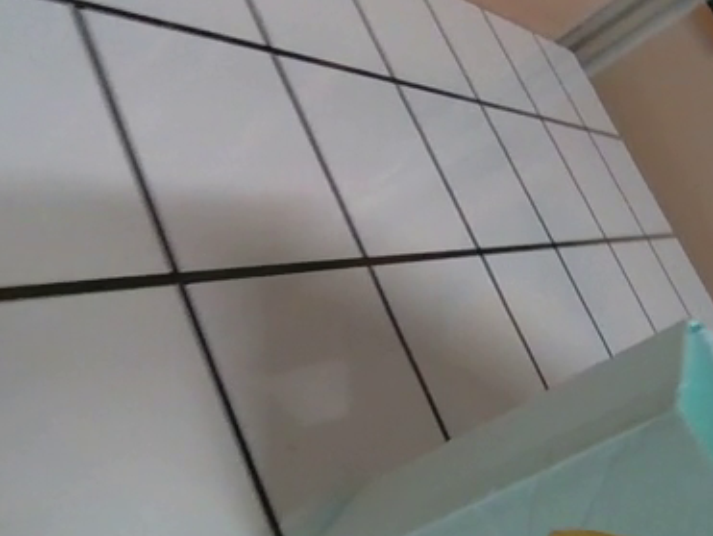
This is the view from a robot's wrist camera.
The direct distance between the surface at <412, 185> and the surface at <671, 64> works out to 51.5 cm.
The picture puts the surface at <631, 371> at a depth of 17.5 cm.
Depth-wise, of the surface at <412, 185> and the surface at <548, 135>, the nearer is the surface at <412, 185>.
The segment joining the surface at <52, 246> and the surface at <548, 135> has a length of 43.7 cm.
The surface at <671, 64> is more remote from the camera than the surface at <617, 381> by 59.5 cm.
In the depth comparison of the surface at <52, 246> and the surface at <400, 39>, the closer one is the surface at <52, 246>.
